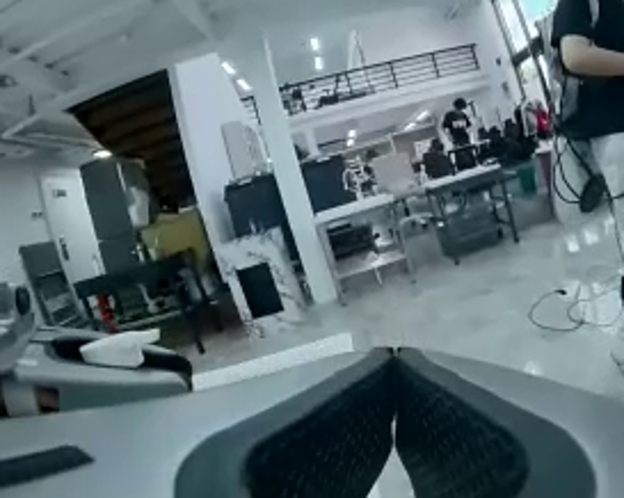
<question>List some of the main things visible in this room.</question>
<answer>People, tables, railing, pillar, cable, gripper</answer>
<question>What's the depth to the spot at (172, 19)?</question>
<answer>~2.79 m</answer>
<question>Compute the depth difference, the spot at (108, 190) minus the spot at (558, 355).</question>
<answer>~2.30 m</answer>
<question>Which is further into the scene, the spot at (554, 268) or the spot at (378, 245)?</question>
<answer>the spot at (378, 245)</answer>
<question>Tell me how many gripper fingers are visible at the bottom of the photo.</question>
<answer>There are two gripper fingers.</answer>
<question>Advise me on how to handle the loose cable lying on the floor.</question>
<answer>Pick it up gently and coil it loosely, without tugging on whatever it may be connected to.</answer>
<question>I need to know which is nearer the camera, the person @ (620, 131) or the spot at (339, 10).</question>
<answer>the person @ (620, 131)</answer>
